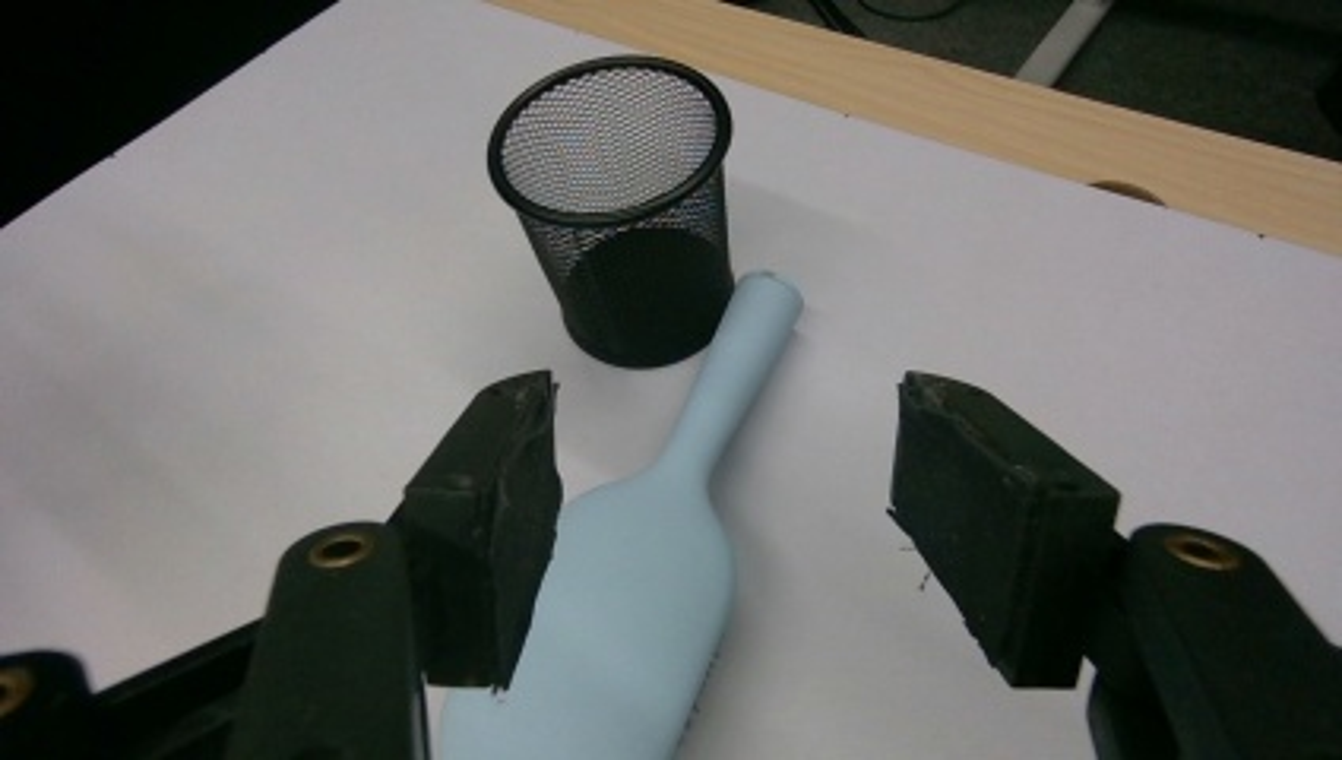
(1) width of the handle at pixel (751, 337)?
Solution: 0.024 metres
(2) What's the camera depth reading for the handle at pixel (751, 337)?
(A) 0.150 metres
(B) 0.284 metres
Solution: (B)
